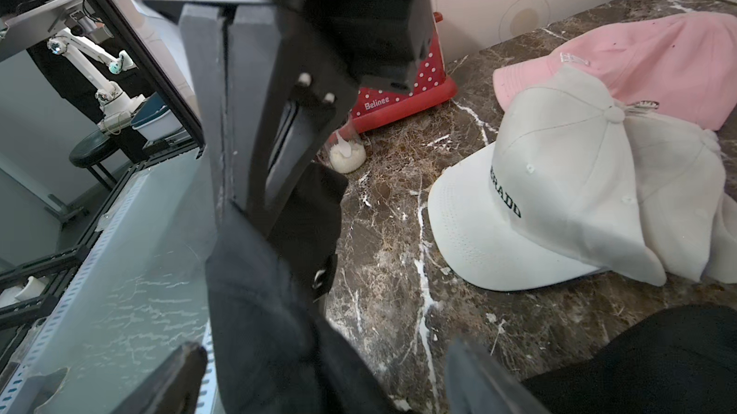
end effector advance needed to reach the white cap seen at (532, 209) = 17.7 cm
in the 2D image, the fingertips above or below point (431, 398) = above
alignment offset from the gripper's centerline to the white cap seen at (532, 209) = 18.1 cm to the right, then 6.2 cm down
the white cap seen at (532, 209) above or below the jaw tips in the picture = above
